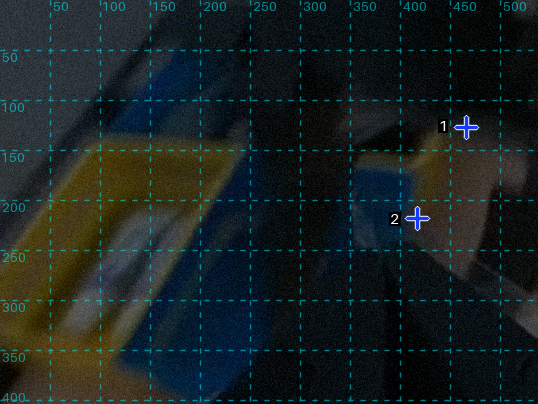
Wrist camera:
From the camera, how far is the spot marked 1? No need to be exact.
approximately 233 mm
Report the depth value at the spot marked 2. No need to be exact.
approximately 481 mm
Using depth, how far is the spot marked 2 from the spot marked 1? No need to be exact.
approximately 251 mm
